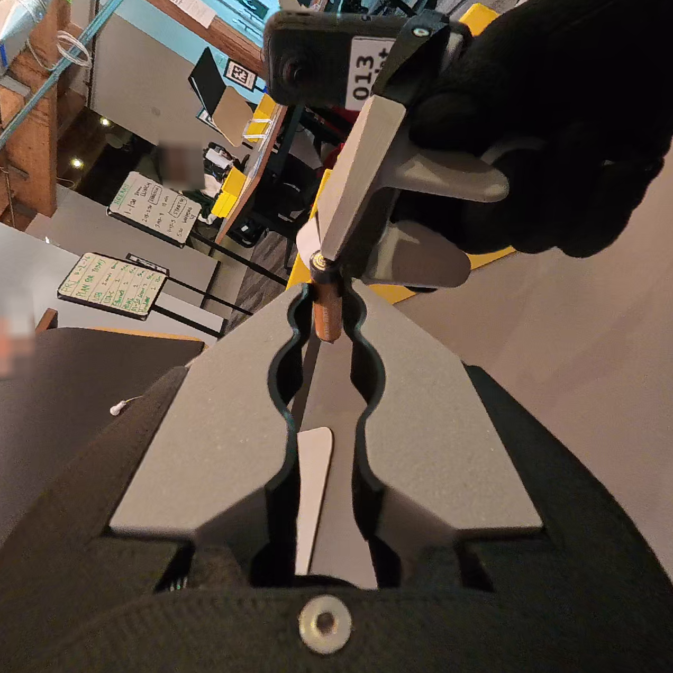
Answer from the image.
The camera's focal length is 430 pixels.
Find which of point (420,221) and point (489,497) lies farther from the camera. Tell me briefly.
Point (420,221), by depth.

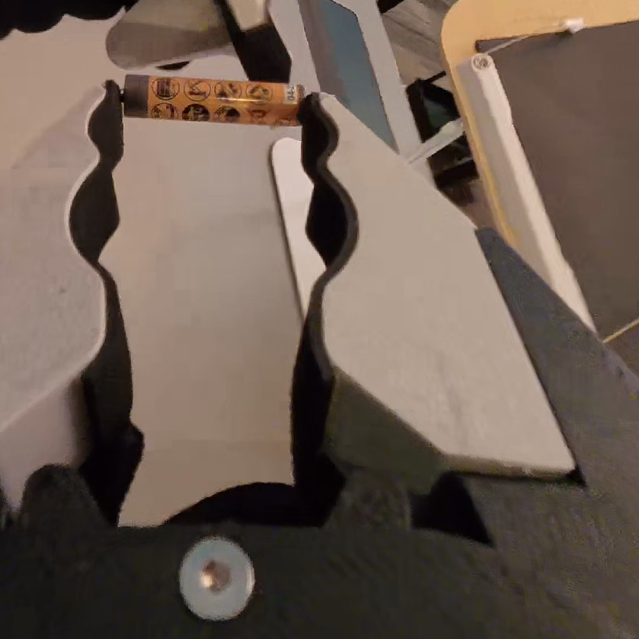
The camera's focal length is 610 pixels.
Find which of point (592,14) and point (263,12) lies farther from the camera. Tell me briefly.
Point (592,14), by depth.

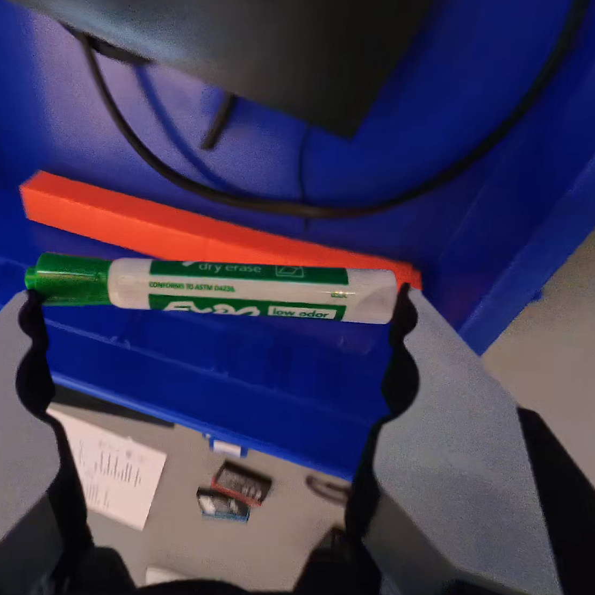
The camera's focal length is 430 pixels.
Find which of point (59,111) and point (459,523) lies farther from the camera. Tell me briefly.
Point (59,111), by depth.

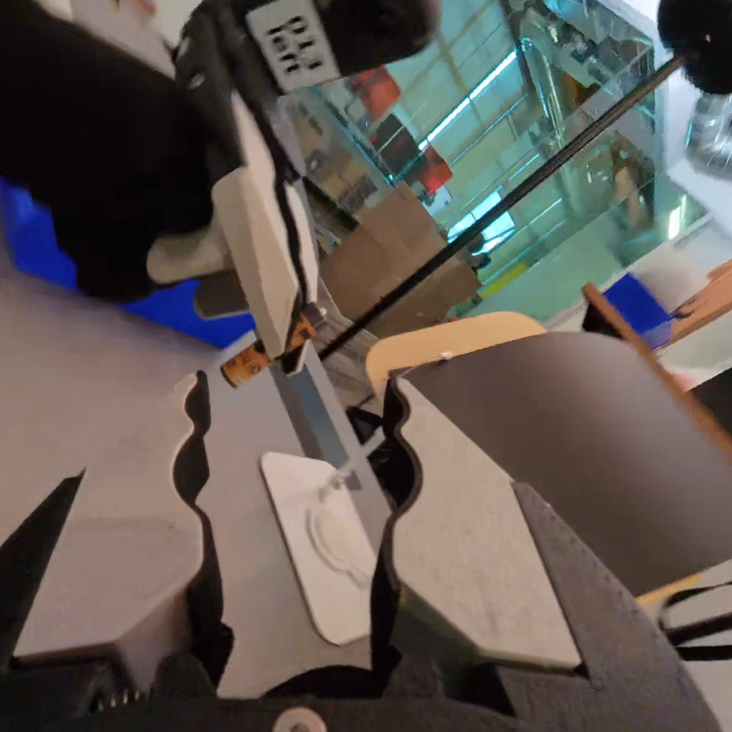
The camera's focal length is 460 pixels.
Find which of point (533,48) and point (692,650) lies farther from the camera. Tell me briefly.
Point (533,48), by depth.

